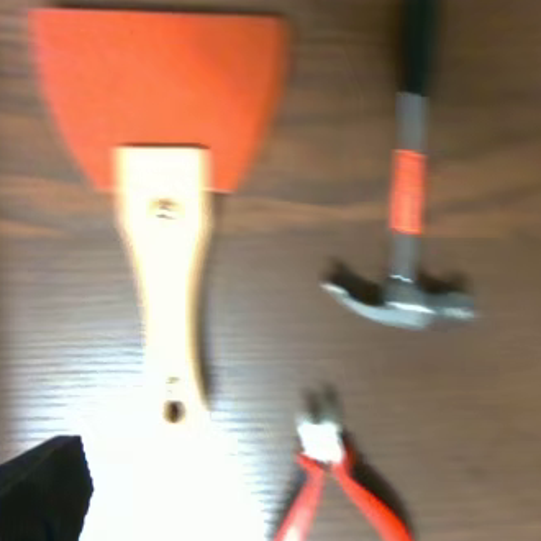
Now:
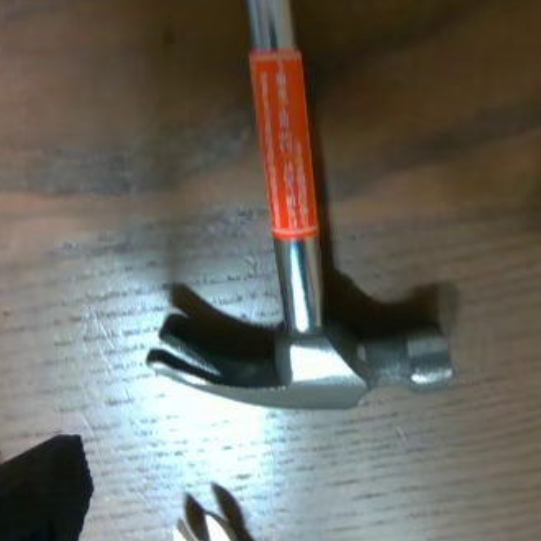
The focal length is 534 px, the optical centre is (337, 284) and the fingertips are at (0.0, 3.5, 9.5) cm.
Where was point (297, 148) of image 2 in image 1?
[419, 194]
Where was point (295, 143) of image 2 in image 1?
[418, 192]
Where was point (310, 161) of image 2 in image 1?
[423, 201]
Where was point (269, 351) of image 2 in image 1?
[379, 291]
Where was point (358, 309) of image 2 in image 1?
[425, 279]
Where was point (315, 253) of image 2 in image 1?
[416, 243]
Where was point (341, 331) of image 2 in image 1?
[422, 285]
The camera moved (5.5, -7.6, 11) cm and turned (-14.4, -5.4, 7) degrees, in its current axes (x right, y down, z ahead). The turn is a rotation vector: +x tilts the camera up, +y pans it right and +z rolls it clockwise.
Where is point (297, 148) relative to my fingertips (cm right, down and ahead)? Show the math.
Match in image 1: (419, 194)
Lens distortion: small
Corrected for the turn = (419, 194) rotated by (14.4, 5.4, -7) degrees = (459, 30)
Parallax in x = 459 - 297 = 162 px
Pixels from centre = 459 - 337 = 122 px
Depth = (focal length × move right - pixels from centre × move ahead) / parallax = (534 × 5.5 - 122 × 11) / 162 = (2937 - 1342) / 162 = 1595 / 162 = 9.8 cm
Right of the camera = (x - centre x) × depth / focal length = (297 - 337) × 9.8 / 534 = -0.7 cm
Down from the camera = (y - centre y) × depth / focal length = (148 - 284) × 9.8 / 534 = -2.5 cm
From the fingertips = (right, down, depth) - fingertips = (-0.7, -2.5, 9.8) - (0.0, 3.5, 9.5) = (-0.7, -6.0, 0.3) cm
If I closed now, would that point be between the fingertips? no
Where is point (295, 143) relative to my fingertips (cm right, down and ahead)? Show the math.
Match in image 1: (418, 192)
Lens distortion: small
Corrected for the turn = (418, 192) rotated by (14.4, 5.4, -7) degrees = (458, 27)
Parallax in x = 458 - 295 = 163 px
Pixels from centre = 458 - 337 = 121 px
Depth = (focal length × move right - pixels from centre × move ahead) / parallax = (534 × 5.5 - 121 × 11) / 163 = (2937 - 1331) / 163 = 1606 / 163 = 9.9 cm
Right of the camera = (x - centre x) × depth / focal length = (295 - 337) × 9.9 / 534 = -0.8 cm
Down from the camera = (y - centre y) × depth / focal length = (143 - 284) × 9.9 / 534 = -2.6 cm
From the fingertips = (right, down, depth) - fingertips = (-0.8, -2.6, 9.9) - (0.0, 3.5, 9.5) = (-0.8, -6.1, 0.4) cm
If I closed now, would that point be between the fingertips? no
